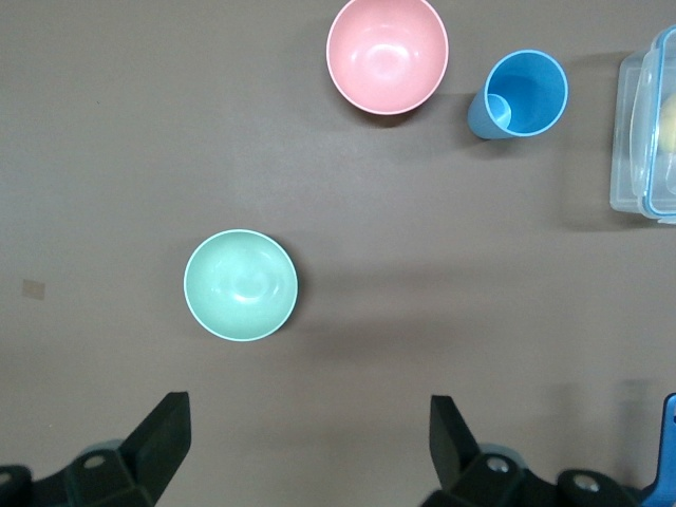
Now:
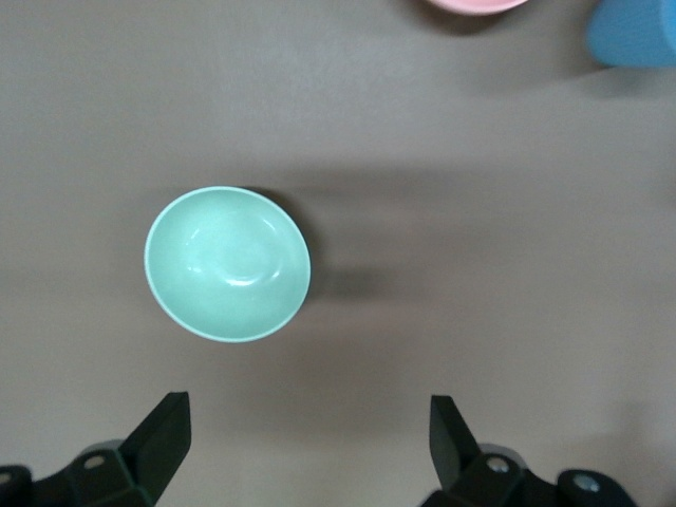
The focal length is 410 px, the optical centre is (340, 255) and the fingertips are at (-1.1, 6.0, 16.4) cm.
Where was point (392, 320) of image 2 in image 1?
[362, 327]
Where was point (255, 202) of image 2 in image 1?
[259, 240]
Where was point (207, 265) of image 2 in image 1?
[225, 289]
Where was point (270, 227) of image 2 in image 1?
[270, 260]
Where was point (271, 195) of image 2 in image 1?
[270, 236]
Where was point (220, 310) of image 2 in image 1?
[233, 319]
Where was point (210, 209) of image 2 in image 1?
[228, 247]
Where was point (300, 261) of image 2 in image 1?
[290, 281]
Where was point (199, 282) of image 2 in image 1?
[219, 300]
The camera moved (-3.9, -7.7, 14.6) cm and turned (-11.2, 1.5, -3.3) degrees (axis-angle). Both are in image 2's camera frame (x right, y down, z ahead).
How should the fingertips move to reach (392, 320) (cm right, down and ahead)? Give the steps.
Same point in image 1: (362, 327)
Lens distortion: small
With the camera's turn undone = (362, 327) rotated by (11.2, -1.5, 3.3) degrees = (349, 247)
Shift in y = 247 − 320 = -73 px
Pixels from centre = 247 − 255 = -8 px
Depth = (focal length × move down − pixels from centre × move ahead) / shift = (410 × (-7.7) − (-8) × 14.6) / (-73) = (-3157 − (-116.8)) / (-73) = -3040.2 / (-73) = 41.6 cm
Right of the camera = (x − centre x) × depth / focal length = (392 − 340) × 41.6 / 410 = 5.3 cm
Down from the camera = (y − centre y) × depth / focal length = (320 − 255) × 41.6 / 410 = 6.6 cm
Offset = (right, down, depth) − fingertips = (5.3, 6.6, 41.6) − (-1.1, 6.0, 16.4) = (6.4, 0.6, 25.2) cm
If I closed now, would that point be between the fingertips? no
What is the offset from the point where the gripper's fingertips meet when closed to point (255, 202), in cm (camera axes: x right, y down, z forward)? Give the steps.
Same point in image 1: (259, 240)
Lens distortion: small
With the camera's turn undone = (259, 240) rotated by (11.2, -1.5, 3.3) degrees = (249, 153)
Shift in y = 153 − 202 = -49 px
Pixels from centre = 153 − 255 = -102 px
Depth = (focal length × move down − pixels from centre × move ahead) / shift = (410 × (-7.7) − (-102) × 14.6) / (-49) = (-3157 − (-1489.2)) / (-49) = -1667.8 / (-49) = 34.0 cm
Right of the camera = (x − centre x) × depth / focal length = (255 − 340) × 34.0 / 410 = -7.0 cm
Down from the camera = (y − centre y) × depth / focal length = (202 − 255) × 34.0 / 410 = -4.4 cm
Offset = (right, down, depth) − fingertips = (-7.0, -4.4, 34.0) − (-1.1, 6.0, 16.4) = (-5.9, -10.4, 17.6) cm
If I closed now, would that point be between the fingertips? no
